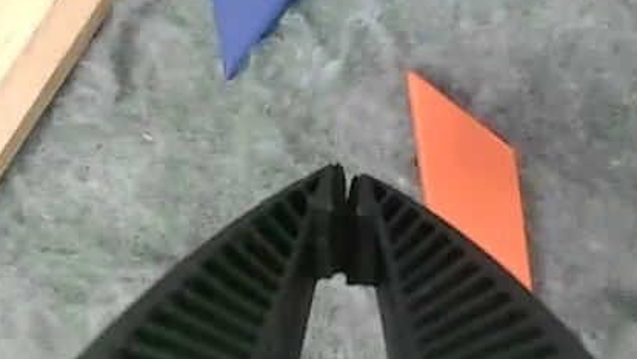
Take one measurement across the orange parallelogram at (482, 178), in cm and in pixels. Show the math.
Physical span ≈ 2.6 cm
Edges: (422, 187), (518, 174)
Apparent span = √((518 − 422)² + (187 − 174)²) = 97 px
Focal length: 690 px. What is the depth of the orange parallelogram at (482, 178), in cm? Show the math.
Depth = focal length × physical span ÷ apparent span = 690 × 2.6 ÷ 97 = 18.5 cm
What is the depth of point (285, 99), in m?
0.18
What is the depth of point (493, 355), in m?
0.09
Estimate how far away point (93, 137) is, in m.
0.18
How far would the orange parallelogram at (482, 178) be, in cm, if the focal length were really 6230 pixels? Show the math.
Depth = focal length × physical span ÷ apparent span = 6230 × 2.6 ÷ 97 = 167.0 cm
